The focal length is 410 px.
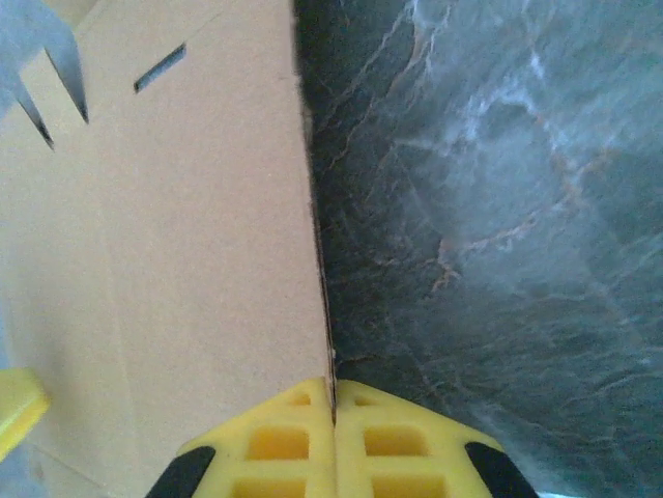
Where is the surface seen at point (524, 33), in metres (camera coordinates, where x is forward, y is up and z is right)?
(0.082, 0.043, 0.039)

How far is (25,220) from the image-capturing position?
269 mm

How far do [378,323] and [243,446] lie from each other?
0.178ft

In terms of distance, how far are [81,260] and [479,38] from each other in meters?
0.23

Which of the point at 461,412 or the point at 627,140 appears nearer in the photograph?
the point at 627,140

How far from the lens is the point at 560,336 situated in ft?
0.27

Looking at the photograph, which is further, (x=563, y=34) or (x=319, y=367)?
(x=319, y=367)

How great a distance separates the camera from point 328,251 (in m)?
0.12

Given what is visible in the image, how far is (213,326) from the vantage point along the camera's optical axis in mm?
155

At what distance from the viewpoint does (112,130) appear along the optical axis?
18.6 centimetres

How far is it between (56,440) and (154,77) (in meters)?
0.27

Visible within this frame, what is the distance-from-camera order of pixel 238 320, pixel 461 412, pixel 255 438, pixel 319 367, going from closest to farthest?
pixel 255 438, pixel 461 412, pixel 319 367, pixel 238 320

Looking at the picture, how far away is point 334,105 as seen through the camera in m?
0.11

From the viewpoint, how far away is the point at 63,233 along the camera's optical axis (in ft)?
0.77

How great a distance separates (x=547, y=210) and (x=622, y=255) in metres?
0.02

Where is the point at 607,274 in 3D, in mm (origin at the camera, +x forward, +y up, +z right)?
(77, -6, 52)

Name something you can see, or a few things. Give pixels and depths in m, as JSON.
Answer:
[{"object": "paper box", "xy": [186, 259], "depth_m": 0.161}, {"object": "dark grey marbled table", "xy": [497, 208], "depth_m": 0.089}]

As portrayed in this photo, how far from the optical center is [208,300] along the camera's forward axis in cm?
15.5
